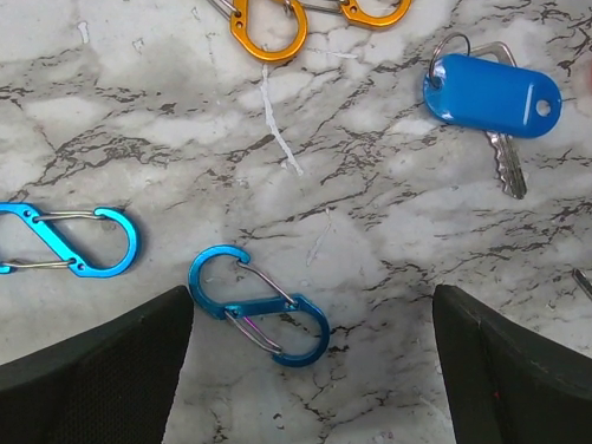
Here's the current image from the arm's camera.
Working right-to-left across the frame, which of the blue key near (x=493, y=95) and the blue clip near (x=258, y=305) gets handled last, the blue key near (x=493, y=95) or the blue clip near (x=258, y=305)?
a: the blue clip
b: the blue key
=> a: the blue clip
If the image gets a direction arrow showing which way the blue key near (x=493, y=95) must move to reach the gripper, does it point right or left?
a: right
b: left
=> b: left
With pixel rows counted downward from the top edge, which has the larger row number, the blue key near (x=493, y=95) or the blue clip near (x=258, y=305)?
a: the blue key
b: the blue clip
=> b: the blue clip
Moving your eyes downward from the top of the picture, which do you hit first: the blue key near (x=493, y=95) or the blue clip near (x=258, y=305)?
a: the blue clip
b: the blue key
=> b: the blue key
